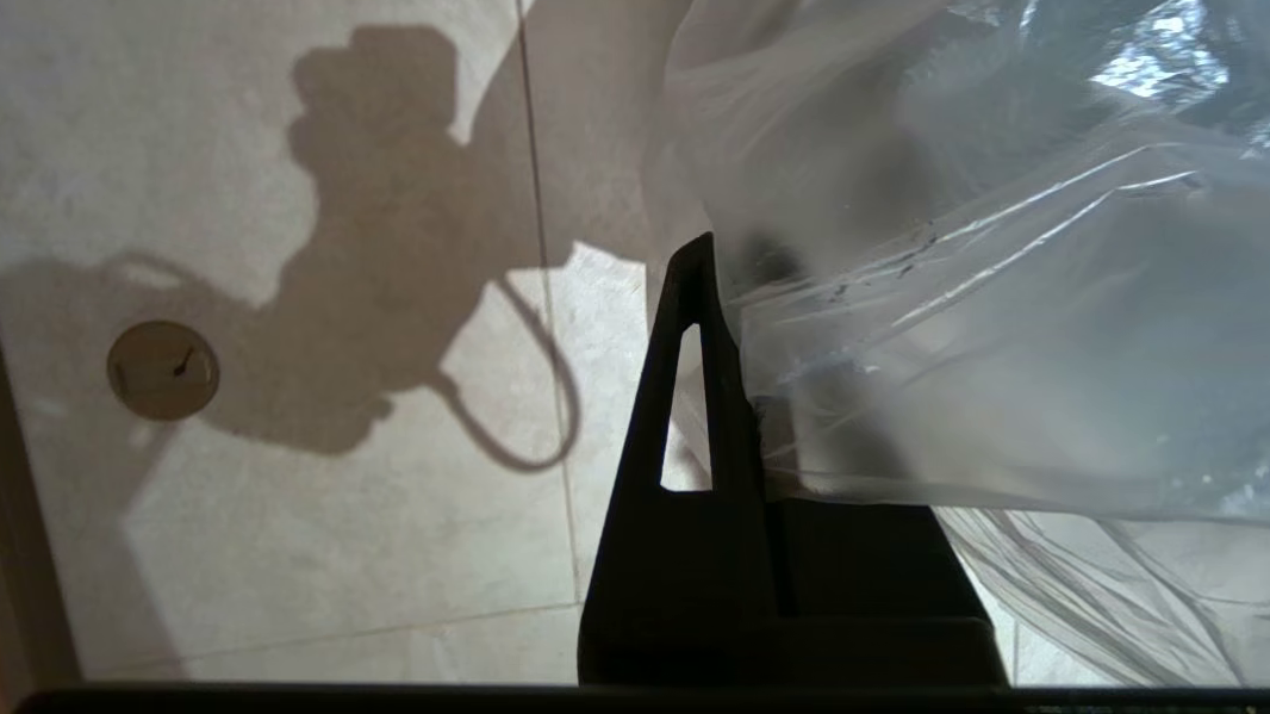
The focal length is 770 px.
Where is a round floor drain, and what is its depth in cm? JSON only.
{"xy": [162, 371], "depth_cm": 44.5}
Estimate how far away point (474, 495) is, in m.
0.483
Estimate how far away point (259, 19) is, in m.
0.426
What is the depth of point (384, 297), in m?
0.457
